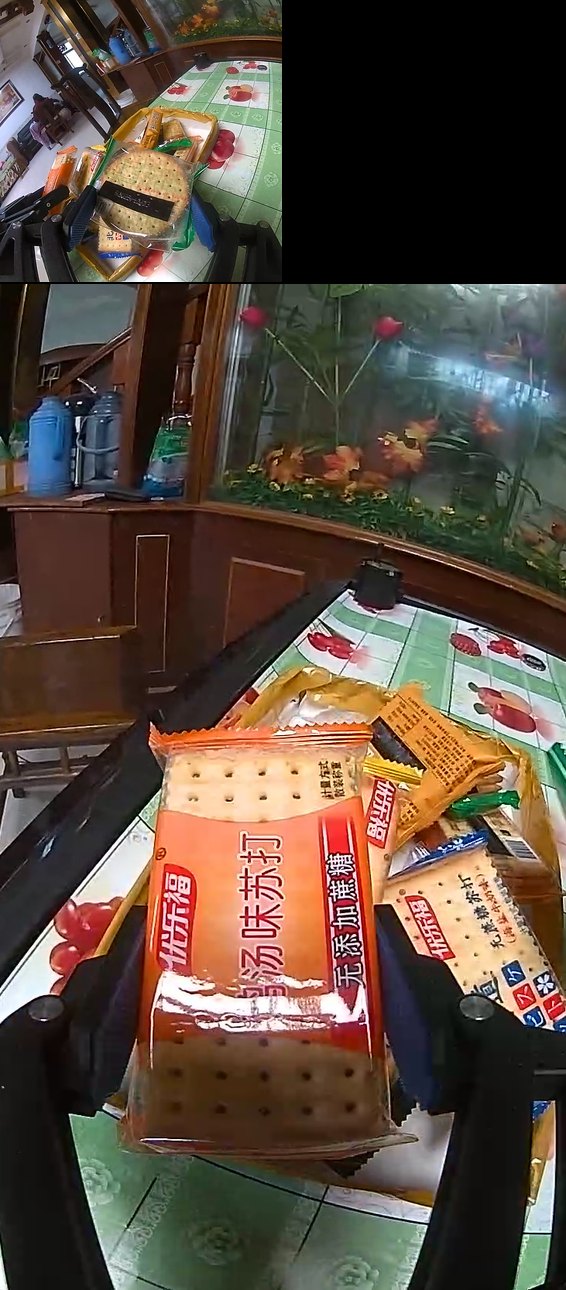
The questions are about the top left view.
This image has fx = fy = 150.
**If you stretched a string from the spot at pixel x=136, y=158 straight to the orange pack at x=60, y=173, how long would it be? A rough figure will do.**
Approx. 13 cm

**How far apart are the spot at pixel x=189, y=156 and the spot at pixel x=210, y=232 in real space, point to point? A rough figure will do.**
Approx. 15 cm

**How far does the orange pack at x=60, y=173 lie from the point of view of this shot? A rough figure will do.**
Approx. 18 cm

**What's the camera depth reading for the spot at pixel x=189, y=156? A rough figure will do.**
Approx. 21 cm

